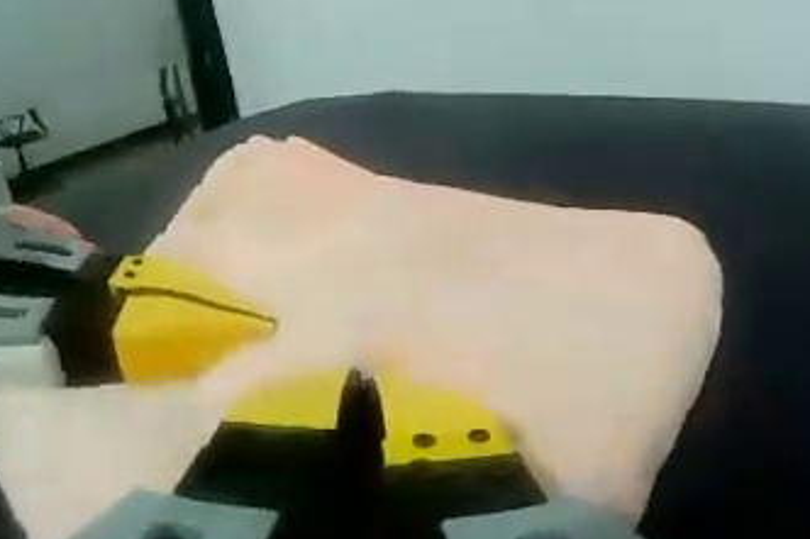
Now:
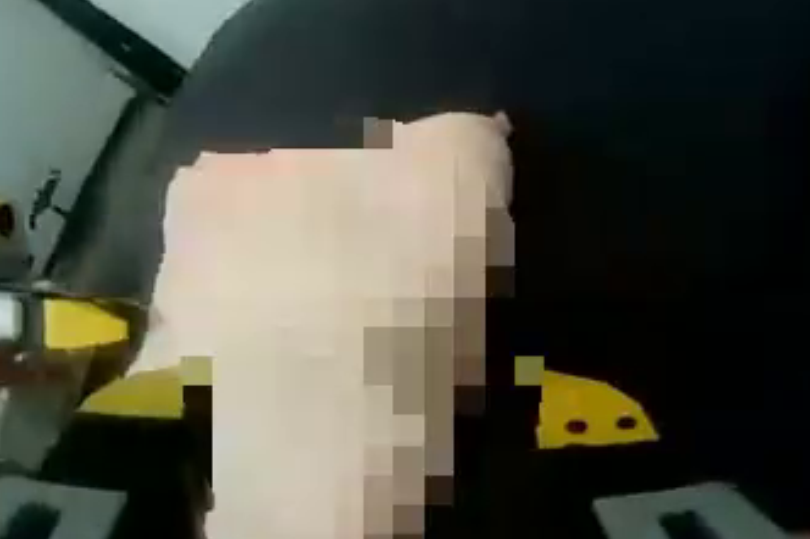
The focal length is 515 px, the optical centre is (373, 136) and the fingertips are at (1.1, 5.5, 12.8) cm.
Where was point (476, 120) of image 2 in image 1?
[687, 229]
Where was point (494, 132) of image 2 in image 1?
[704, 248]
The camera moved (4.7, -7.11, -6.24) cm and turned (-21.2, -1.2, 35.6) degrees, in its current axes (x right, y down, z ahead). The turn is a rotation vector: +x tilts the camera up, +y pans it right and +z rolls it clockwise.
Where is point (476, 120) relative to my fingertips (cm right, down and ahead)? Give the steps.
In image 1: (687, 229)
Lens distortion: noticeable, but triangulation still works here
With the camera's turn undone = (687, 229) rotated by (21.2, 1.2, -35.6) degrees = (660, -176)
Disparity in y = -176 - 120 = -296 px
Pixels from centre = -176 - 136 = -312 px
Depth = (focal length · move down - pixels from centre · move ahead) / disparity = (515 · (-7.11) - (-312) · (-6.24)) / (-296) = (-3661.65 - 1946.88) / (-296) = -5608.53 / (-296) = 18.9 cm
Right of the camera = (x - centre x) · depth / focal length = (476 - 373) · 18.9 / 515 = 3.8 cm
Down from the camera = (y - centre y) · depth / focal length = (120 - 136) · 18.9 / 515 = -0.6 cm
From the fingertips = (right, down, depth) - fingertips = (3.8, -0.6, 18.9) - (1.1, 5.5, 12.8) = (2.7, -6.1, 6.1) cm
Between the fingers? no
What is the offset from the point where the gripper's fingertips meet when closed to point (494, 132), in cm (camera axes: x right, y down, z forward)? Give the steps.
In image 1: (704, 248)
Lens distortion: noticeable, but triangulation still works here
With the camera's turn undone = (704, 248) rotated by (21.2, 1.2, -35.6) degrees = (684, -168)
Disparity in y = -168 - 132 = -300 px
Pixels from centre = -168 - 136 = -304 px
Depth = (focal length · move down - pixels from centre · move ahead) / disparity = (515 · (-7.11) - (-304) · (-6.24)) / (-300) = (-3661.65 - 1896.96) / (-300) = -5558.61 / (-300) = 18.5 cm
Right of the camera = (x - centre x) · depth / focal length = (494 - 373) · 18.5 / 515 = 4.3 cm
Down from the camera = (y - centre y) · depth / focal length = (132 - 136) · 18.5 / 515 = -0.1 cm
From the fingertips = (right, down, depth) - fingertips = (4.3, -0.1, 18.5) - (1.1, 5.5, 12.8) = (3.2, -5.6, 5.7) cm
Between the fingers? no
